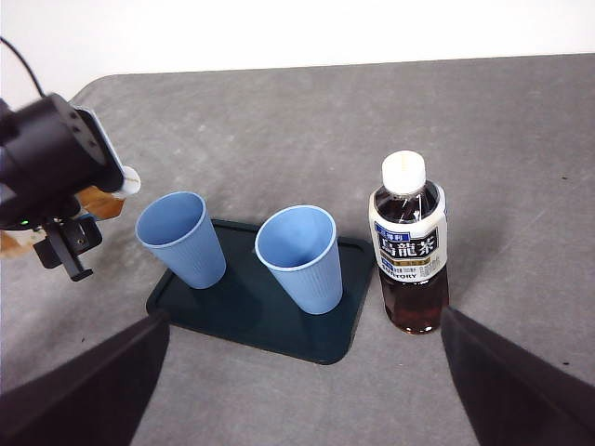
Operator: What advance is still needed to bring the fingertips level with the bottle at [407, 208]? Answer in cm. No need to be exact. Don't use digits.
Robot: Nineteen centimetres.
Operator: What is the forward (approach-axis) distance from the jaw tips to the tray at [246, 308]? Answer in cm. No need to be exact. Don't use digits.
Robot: Thirty-two centimetres.
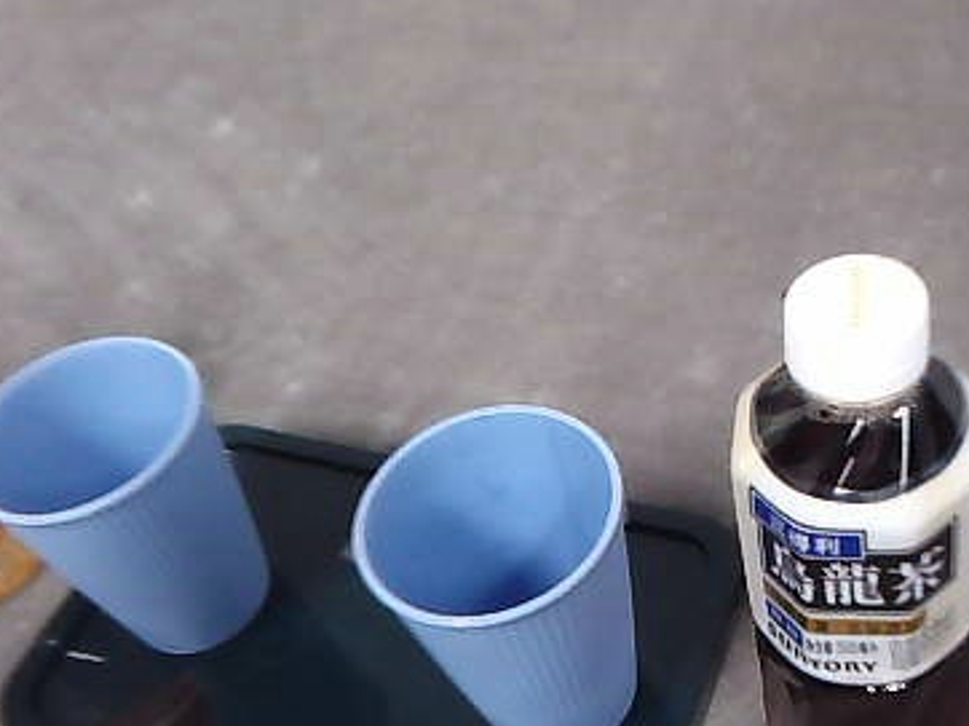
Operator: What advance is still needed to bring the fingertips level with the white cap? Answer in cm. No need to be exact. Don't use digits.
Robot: Fourteen centimetres.
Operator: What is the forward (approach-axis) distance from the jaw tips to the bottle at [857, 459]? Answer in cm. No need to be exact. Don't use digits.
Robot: Fourteen centimetres.
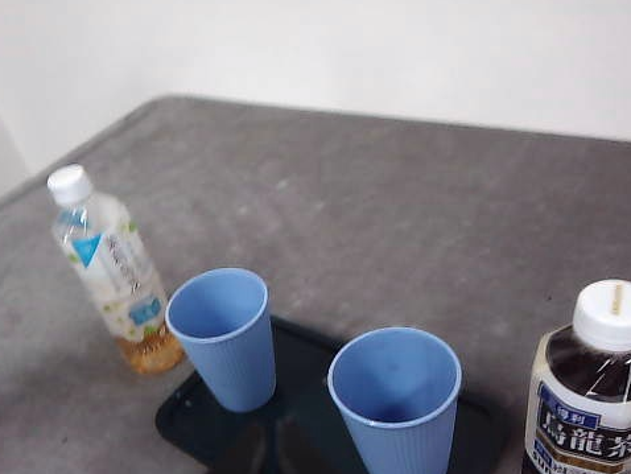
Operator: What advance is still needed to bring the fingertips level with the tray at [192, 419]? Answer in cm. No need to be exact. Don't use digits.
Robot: Thirty-four centimetres.
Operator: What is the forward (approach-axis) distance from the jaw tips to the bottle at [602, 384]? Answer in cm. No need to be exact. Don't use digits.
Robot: Thirteen centimetres.
